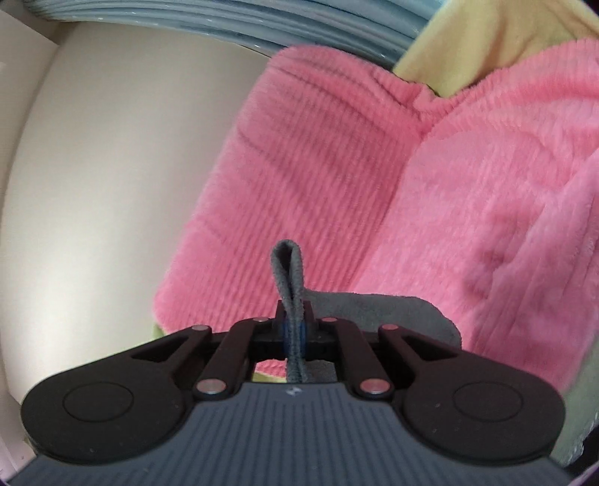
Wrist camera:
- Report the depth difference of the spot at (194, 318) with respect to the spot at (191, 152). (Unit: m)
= -0.36
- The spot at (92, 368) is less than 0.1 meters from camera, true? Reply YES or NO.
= YES.
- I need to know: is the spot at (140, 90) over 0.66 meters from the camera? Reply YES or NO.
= YES.
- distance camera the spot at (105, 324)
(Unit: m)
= 1.07
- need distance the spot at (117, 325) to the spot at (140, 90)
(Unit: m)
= 1.09
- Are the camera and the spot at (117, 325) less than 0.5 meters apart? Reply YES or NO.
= NO.
